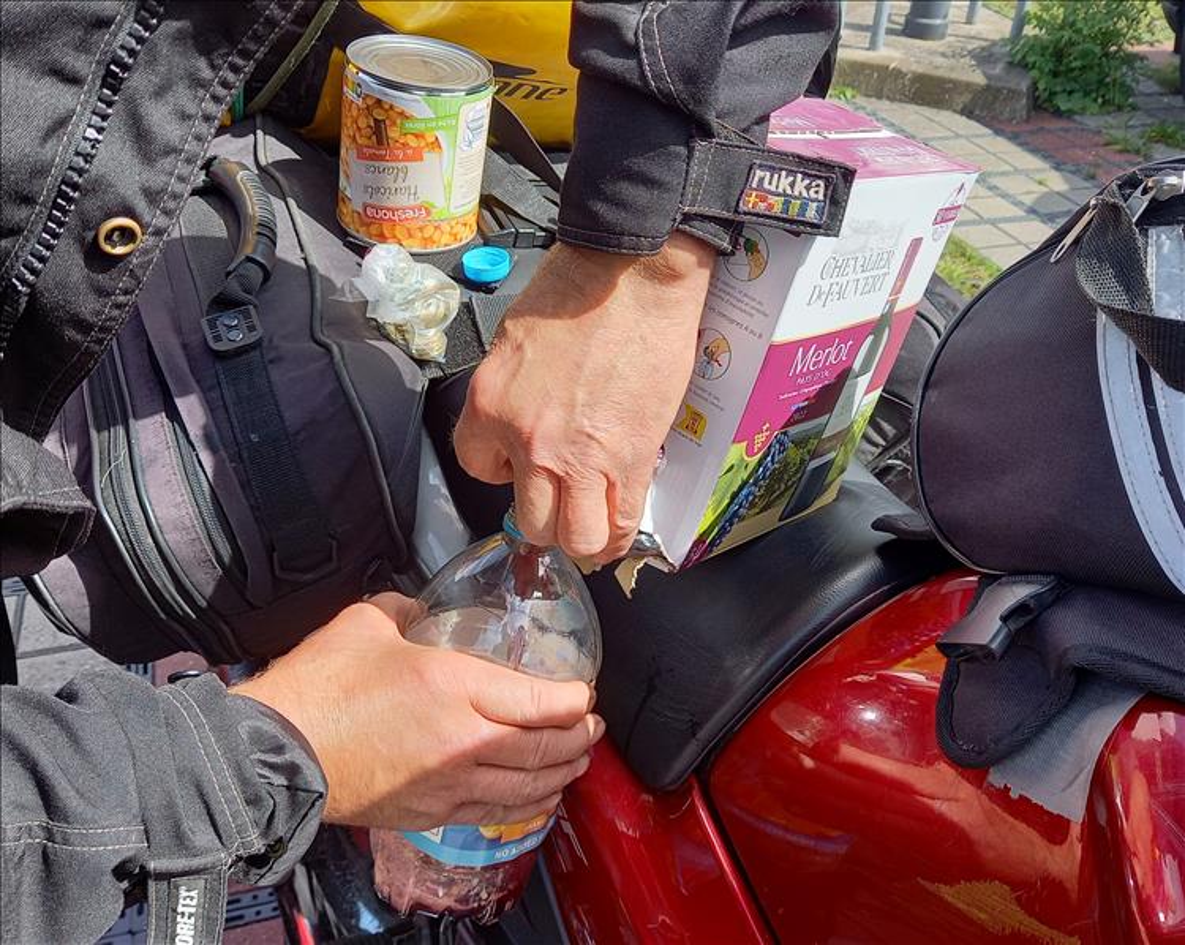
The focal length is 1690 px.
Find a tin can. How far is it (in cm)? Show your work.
Location: (413, 141)
Edge pixels: (410, 248), (416, 37)
Size in the image = sqrt((416 - 410)^2 + (248 - 37)^2) = 211 px
Real size ≈ 11.6 cm
Distance from the camera = focal length * real size / size in the image = 1690 * 11.6 / 211 = 92.9 cm
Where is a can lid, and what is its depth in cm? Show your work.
Location: (421, 64)
Edge pixels: (346, 51), (492, 76)
Size in the image = sqrt((492 - 346)^2 + (76 - 51)^2) = 148 px
Real size ≈ 8.3 cm
Distance from the camera = focal length * real size / size in the image = 1690 * 8.3 / 148 = 94.8 cm
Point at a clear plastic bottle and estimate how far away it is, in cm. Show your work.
Location: (514, 636)
Edge pixels: (444, 914), (530, 544)
Size in the image = sqrt((530 - 444)^2 + (914 - 544)^2) = 380 px
Real size ≈ 19.3 cm
Distance from the camera = focal length * real size / size in the image = 1690 * 19.3 / 380 = 85.8 cm
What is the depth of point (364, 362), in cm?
85.5
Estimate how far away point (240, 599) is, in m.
0.835
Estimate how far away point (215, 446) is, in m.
0.816
